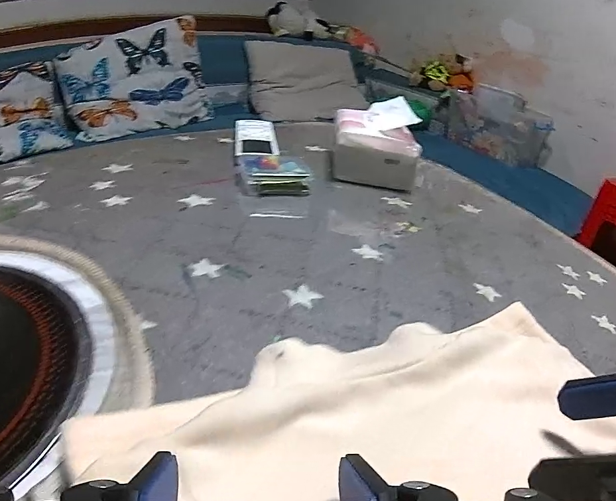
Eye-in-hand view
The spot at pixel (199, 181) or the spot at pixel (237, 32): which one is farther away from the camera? the spot at pixel (237, 32)
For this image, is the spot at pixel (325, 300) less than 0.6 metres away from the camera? yes
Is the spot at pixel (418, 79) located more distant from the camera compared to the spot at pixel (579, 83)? yes
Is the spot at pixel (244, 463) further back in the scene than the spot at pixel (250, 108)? no
